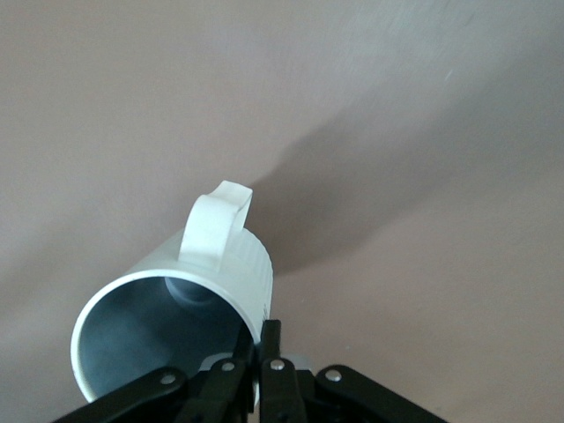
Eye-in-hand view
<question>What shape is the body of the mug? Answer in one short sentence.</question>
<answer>The mug's body is a cylinder.</answer>
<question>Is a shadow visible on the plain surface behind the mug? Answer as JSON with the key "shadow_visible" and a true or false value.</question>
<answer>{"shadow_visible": true}</answer>
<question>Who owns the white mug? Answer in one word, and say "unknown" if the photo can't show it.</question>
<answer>Unknown</answer>
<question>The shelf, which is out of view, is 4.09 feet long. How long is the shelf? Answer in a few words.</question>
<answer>4.09 feet long</answer>
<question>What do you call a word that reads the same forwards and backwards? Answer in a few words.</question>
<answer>A palindrome</answer>
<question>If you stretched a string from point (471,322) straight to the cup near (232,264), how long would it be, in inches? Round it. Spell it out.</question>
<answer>nine inches</answer>
